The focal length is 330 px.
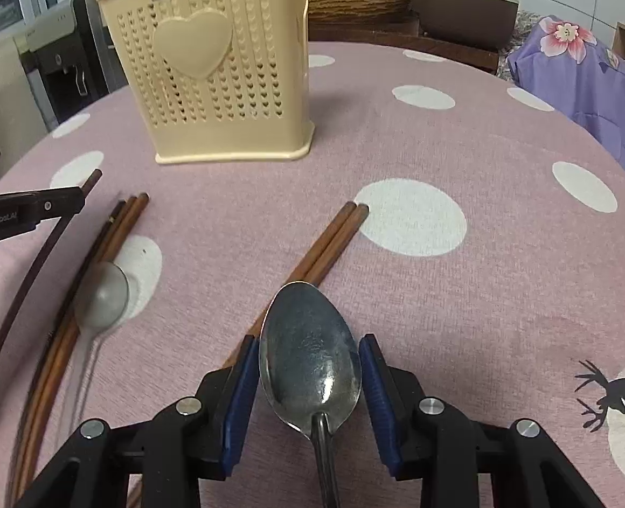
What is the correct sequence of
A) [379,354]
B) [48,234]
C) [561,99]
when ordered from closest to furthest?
[379,354] < [48,234] < [561,99]

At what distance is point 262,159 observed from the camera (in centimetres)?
24.1

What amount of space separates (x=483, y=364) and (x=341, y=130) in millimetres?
215

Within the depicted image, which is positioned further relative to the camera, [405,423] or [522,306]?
[522,306]

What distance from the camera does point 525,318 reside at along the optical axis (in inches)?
5.53

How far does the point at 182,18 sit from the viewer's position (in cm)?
15.8

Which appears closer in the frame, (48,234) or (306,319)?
(306,319)

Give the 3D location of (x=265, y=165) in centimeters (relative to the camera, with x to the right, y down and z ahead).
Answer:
(-3.4, -6.5, 23.8)

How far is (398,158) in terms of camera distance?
235mm

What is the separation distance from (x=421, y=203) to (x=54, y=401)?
0.24m

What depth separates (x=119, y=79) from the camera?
0.73 metres

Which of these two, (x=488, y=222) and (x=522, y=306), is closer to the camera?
(x=522, y=306)

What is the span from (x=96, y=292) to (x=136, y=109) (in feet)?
1.05

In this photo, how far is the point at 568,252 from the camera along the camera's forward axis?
6.52 inches

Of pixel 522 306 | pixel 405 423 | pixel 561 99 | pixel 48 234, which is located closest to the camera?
pixel 405 423

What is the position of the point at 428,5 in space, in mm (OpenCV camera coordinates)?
(233, -499, 495)

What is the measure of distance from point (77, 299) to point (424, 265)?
19.1 cm

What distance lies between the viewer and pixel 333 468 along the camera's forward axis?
0.312 feet

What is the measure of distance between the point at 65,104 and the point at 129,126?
0.81 m

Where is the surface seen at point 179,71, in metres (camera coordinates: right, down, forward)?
(-0.090, -0.125, 0.189)

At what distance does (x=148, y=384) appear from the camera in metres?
0.13

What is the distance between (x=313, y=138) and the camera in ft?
0.86

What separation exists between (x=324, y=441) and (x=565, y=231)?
202 millimetres
